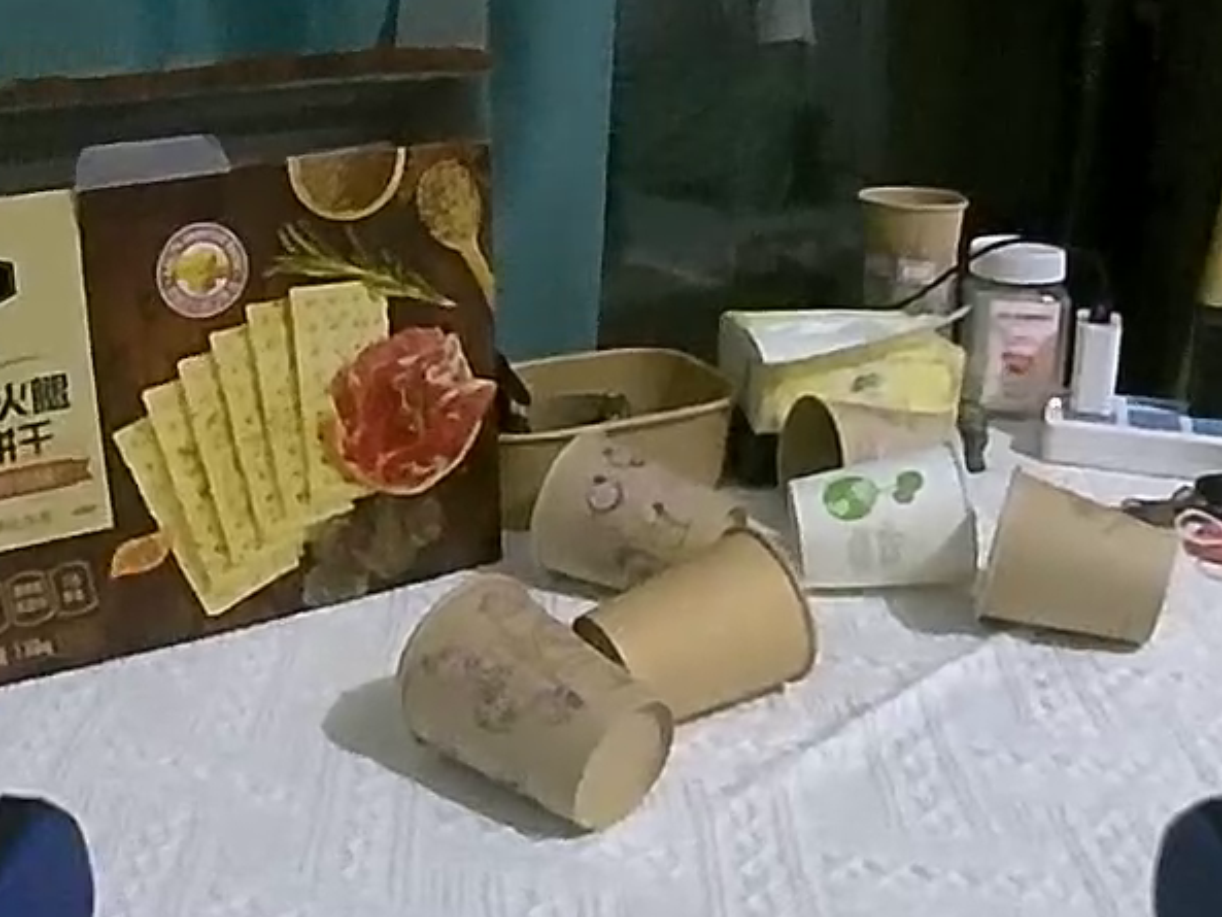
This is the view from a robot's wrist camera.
Input: If the printed brown cup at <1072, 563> were tagged 'large' and the cracker box at <134, 359> tagged 'small', would the tags be wrong?
Output: Yes.
Input: Would it be a mistake to say the cracker box at <134, 359> is bigger than the printed brown cup?
Output: No.
Input: If this photo were printed across a two-page spread, which page would the printed brown cup be on, right or left?
Output: Right.
